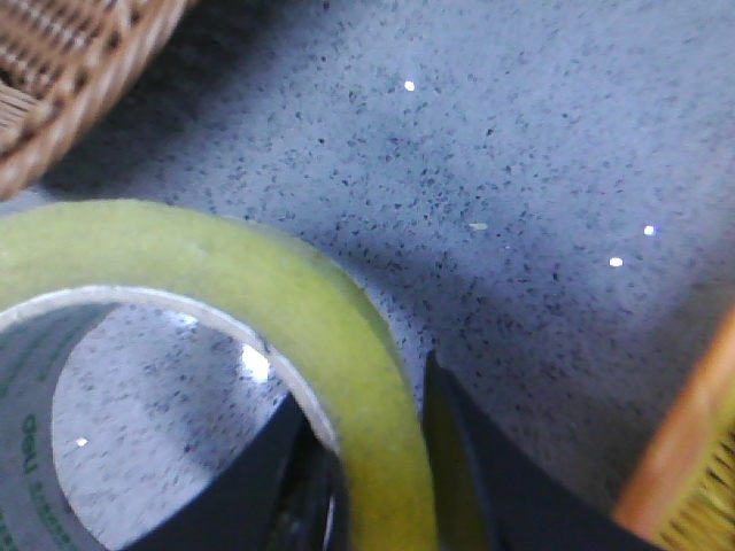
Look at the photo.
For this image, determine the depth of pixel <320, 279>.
9.5cm
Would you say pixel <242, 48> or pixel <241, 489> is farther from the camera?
pixel <242, 48>
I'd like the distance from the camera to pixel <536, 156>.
22.0cm
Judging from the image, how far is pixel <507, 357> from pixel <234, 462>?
15.1cm
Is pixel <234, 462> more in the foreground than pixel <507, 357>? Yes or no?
yes
